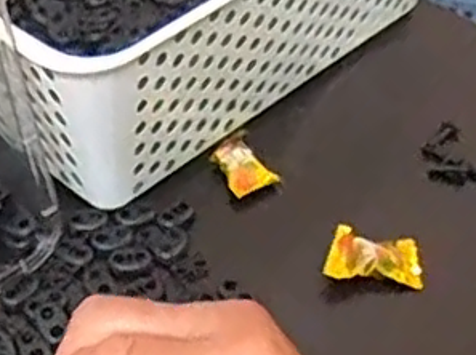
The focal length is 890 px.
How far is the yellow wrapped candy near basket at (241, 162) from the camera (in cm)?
47.6
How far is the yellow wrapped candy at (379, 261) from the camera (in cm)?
42.5
